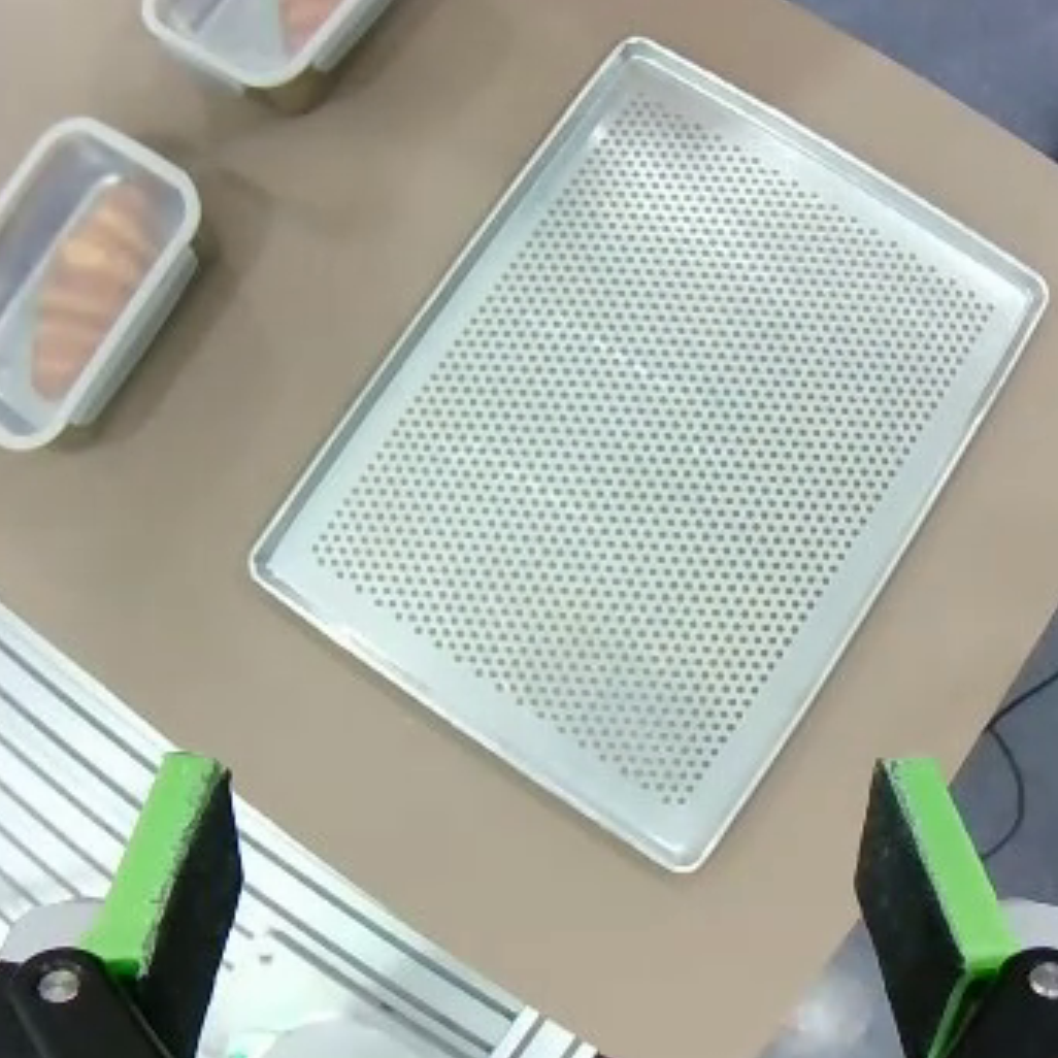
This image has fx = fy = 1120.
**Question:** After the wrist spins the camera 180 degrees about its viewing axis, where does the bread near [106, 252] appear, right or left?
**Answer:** right

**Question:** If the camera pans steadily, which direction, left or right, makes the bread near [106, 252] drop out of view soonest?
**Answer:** right

